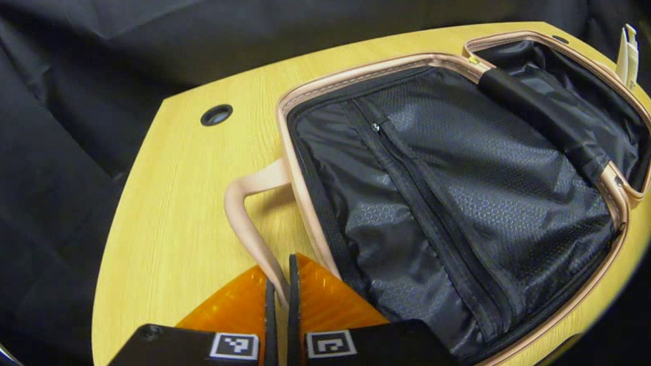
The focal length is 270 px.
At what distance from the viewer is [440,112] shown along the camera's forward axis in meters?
0.231

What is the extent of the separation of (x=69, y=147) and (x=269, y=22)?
501mm

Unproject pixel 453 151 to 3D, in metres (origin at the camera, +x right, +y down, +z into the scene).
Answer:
(0.108, -0.026, 0.204)

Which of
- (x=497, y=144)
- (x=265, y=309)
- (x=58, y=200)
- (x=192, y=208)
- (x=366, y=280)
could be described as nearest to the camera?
(x=265, y=309)

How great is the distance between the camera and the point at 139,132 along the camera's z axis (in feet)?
1.524

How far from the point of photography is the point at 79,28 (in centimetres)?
23.8

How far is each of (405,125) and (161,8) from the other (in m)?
0.428

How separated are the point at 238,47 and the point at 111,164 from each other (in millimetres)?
435

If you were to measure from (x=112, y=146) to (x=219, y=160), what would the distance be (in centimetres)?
39.3

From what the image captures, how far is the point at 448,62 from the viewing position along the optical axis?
258mm

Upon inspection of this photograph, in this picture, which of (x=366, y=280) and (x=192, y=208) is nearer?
(x=366, y=280)

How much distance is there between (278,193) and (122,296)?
0.194 metres

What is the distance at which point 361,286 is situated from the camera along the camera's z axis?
0.478 ft

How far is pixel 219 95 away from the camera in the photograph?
39.7cm

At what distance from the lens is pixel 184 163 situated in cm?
29.4

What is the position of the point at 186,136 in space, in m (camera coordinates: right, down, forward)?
(-0.196, -0.072, 0.336)

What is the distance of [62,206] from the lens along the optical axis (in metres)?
0.363

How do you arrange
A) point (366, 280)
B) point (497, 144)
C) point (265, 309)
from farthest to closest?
point (497, 144) > point (366, 280) > point (265, 309)

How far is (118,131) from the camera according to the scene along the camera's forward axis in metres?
0.441

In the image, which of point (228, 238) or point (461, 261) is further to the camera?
point (228, 238)

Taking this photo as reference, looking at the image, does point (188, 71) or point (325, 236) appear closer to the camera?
point (325, 236)

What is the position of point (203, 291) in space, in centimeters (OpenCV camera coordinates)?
(-9.3, 10.3, 18.5)

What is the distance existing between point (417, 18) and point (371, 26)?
110 mm
